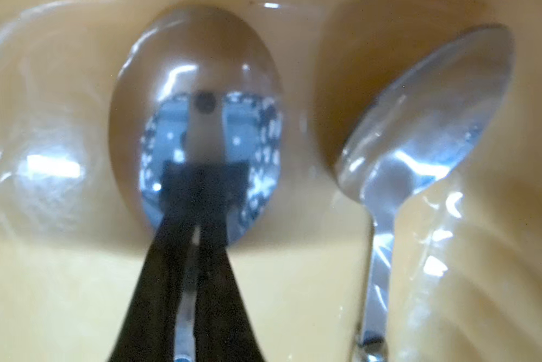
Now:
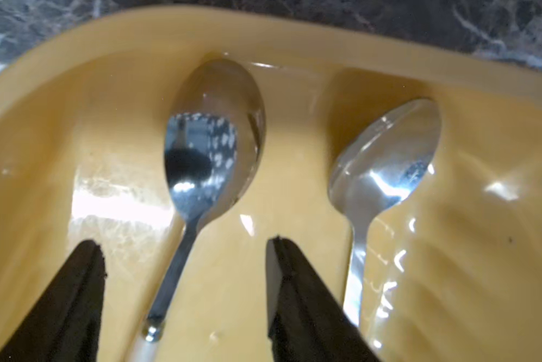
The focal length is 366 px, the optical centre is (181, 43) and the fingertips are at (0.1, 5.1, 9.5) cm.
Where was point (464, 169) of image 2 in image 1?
out of view
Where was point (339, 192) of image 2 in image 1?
[354, 175]
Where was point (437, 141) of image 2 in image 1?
[504, 88]
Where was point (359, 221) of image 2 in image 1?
[382, 210]
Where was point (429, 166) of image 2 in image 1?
[487, 125]
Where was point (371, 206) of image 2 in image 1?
[398, 190]
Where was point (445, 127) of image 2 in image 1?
[517, 62]
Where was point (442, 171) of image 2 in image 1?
[509, 128]
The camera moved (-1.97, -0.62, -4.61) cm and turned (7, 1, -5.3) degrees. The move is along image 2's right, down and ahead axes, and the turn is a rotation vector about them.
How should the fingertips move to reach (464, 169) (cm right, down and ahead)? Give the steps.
In image 1: out of view, so can't triangulate
Estimated depth ~ 13.2 cm
Right of the camera ~ 10.2 cm
Down from the camera ~ 4.2 cm
From the fingertips = (right, down, depth) - fingertips = (10.2, 4.2, 13.2) - (0.1, 5.1, 9.5) = (10.1, -0.9, 3.7) cm
Between the fingers? no
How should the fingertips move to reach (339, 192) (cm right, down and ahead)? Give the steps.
In image 1: (354, 175)
Lens distortion: small, but non-square pixels can throw off triangulation
Estimated depth ~ 12.7 cm
Right of the camera ~ 5.5 cm
Down from the camera ~ 4.8 cm
From the fingertips = (right, down, depth) - fingertips = (5.5, 4.8, 12.7) - (0.1, 5.1, 9.5) = (5.4, -0.3, 3.2) cm
Between the fingers? no
